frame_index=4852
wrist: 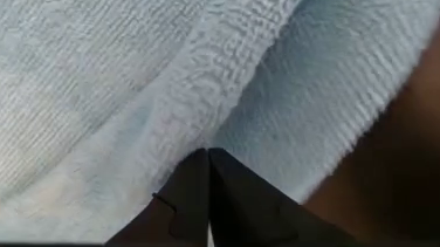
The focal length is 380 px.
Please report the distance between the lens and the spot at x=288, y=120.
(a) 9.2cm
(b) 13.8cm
(b)
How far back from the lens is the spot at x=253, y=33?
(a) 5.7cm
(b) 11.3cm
(b)
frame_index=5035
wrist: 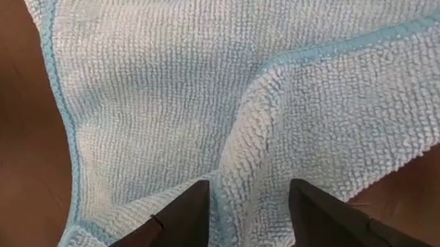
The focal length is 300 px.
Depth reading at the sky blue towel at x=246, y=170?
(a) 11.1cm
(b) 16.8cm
(a)
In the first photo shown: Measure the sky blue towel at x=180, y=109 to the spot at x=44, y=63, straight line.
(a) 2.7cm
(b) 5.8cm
(b)
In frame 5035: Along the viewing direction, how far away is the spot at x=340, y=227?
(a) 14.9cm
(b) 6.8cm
(b)
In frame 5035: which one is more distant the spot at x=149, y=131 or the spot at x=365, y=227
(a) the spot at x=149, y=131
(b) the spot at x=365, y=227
(a)
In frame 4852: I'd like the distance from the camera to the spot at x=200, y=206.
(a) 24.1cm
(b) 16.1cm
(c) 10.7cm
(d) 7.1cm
(d)
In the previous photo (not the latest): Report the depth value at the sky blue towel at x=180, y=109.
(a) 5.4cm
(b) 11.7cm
(b)
